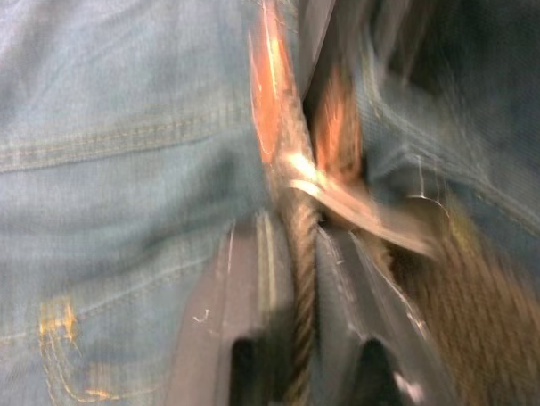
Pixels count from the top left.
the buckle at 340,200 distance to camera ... 8.6 centimeters
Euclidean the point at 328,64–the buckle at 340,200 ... 3.4 centimeters
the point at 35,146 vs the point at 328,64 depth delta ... 7.9 centimeters
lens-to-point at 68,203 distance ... 14.9 centimeters
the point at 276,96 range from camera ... 9.1 centimeters
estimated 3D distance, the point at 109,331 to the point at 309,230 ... 9.1 centimeters
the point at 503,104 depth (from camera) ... 10.9 centimeters
